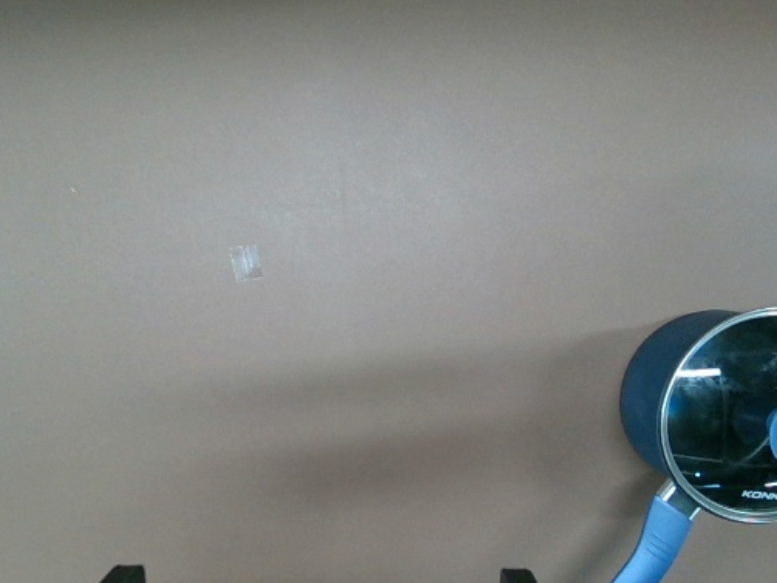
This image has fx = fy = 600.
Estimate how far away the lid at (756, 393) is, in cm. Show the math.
Actual span: about 16.4 cm
Edge pixels: (756, 311), (756, 520)
Span in the image = 520 - 311 = 209 px
Depth = focal length * actual span / span in the image = 600 * 16.4 / 209 = 47.1 cm
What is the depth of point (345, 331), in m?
0.529
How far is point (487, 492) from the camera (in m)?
0.549
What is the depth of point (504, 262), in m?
0.523
